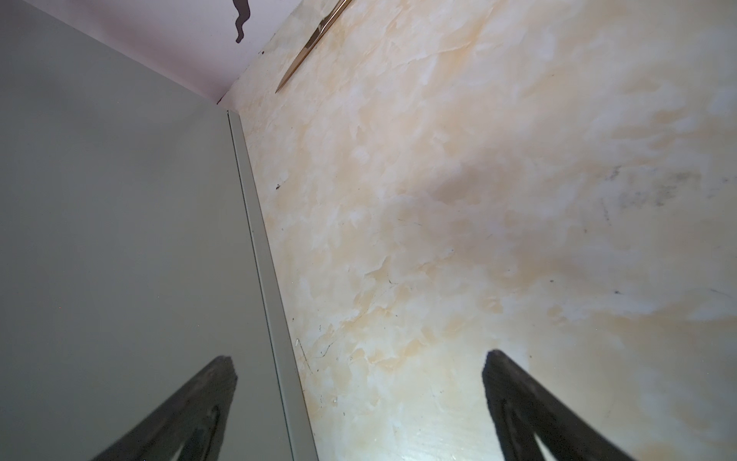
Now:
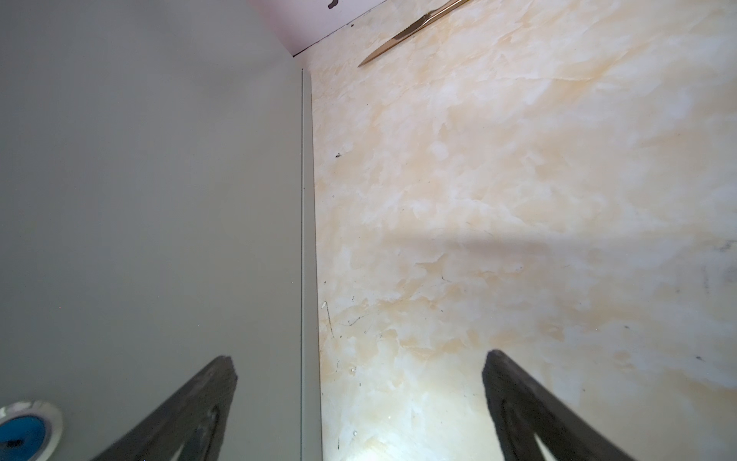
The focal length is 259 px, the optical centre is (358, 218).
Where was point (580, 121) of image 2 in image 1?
[470, 88]
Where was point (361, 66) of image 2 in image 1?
[278, 91]
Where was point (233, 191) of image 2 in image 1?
[167, 267]
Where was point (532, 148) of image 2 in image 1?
[436, 127]
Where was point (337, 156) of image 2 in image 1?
[277, 187]
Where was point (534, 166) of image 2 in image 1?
[442, 144]
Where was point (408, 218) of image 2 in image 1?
[349, 231]
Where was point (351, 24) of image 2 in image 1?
[262, 52]
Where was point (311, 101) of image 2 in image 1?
[244, 140]
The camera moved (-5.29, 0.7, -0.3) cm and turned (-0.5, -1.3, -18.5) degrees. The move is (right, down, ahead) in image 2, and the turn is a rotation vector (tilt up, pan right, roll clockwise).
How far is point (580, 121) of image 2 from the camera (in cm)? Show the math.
Match in image 1: (470, 88)
Lens distortion: small, but non-square pixels can throw off triangulation
Estimated depth ≈ 19.0 cm
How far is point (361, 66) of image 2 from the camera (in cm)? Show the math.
Match in image 1: (278, 91)
Lens distortion: small, but non-square pixels can throw off triangulation
Estimated depth ≈ 40.1 cm
